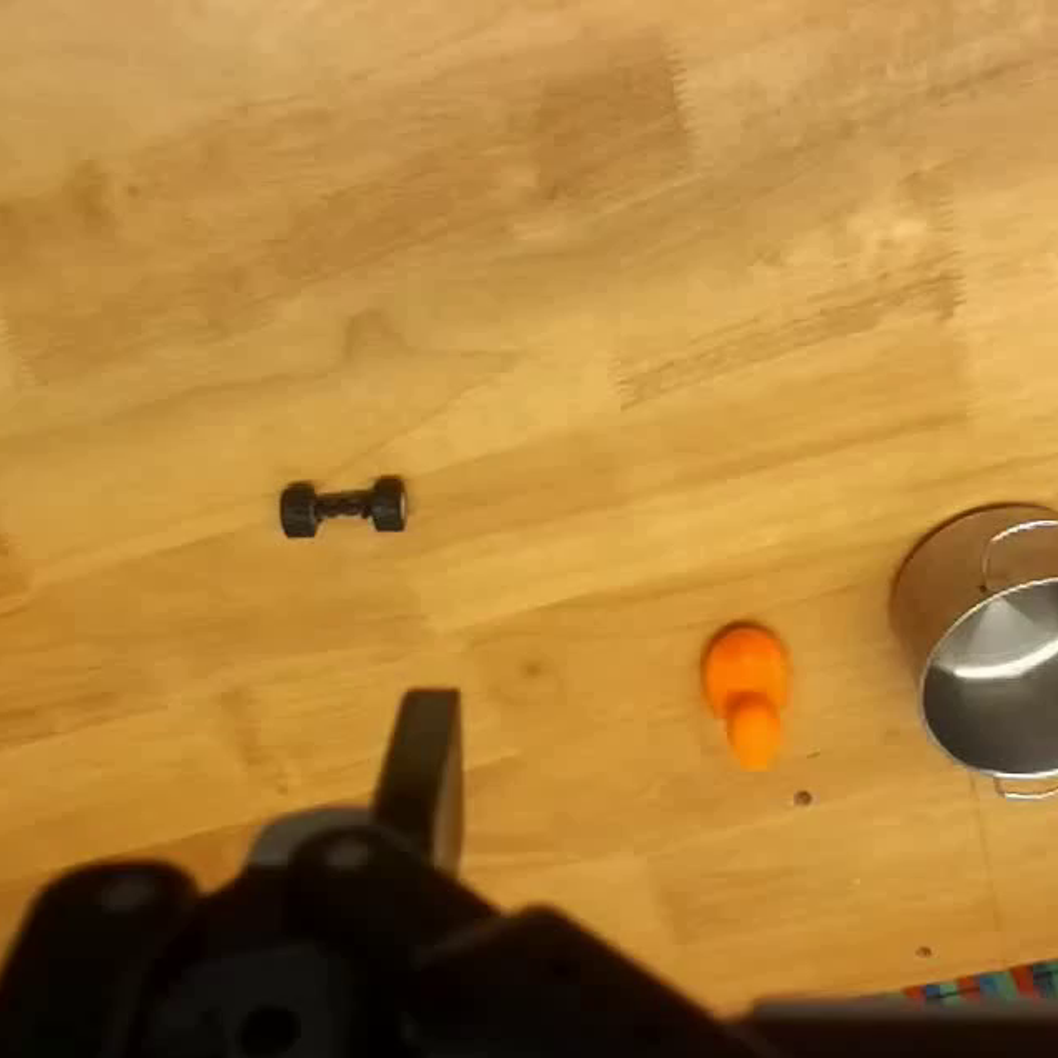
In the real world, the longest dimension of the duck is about 0.064 m.
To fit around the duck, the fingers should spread 0.038 m.
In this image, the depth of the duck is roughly 0.521 m.
